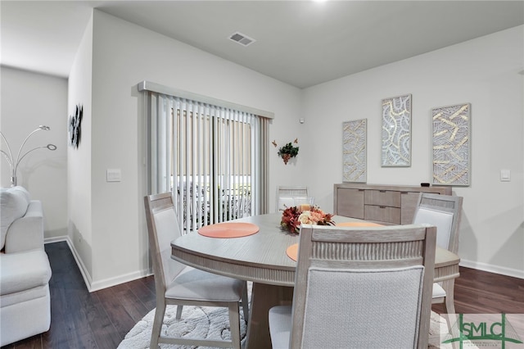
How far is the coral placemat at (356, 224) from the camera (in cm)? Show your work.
Edge pixels: (335, 225), (382, 225)
True size ≈ 33.2 cm
Size in the image = 382 − 335 = 47 px
Focal length ≈ 250 px
Depth = focal length × true size / size in the image = 250 × 33.2 / 47 = 176.6 cm
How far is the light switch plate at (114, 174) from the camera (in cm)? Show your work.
Edge pixels: (106, 175), (121, 175)
True size ≈ 15.4 cm
Size in the image = 121 − 106 = 15 px
Depth = focal length × true size / size in the image = 250 × 15.4 / 15 = 256.7 cm
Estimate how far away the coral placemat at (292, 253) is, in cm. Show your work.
Edge pixels: (295, 243), (294, 261)
True size ≈ 8.4 cm
Size in the image = √((295 − 294)² + (261 − 243)²) = 18 px
Depth = focal length × true size / size in the image = 250 × 8.4 / 18 = 116.7 cm
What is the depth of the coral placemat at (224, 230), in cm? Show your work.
Edge pixels: (198, 230), (259, 230)
True size ≈ 39.6 cm
Size in the image = 259 − 198 = 61 px
Depth = focal length × true size / size in the image = 250 × 39.6 / 61 = 162.3 cm
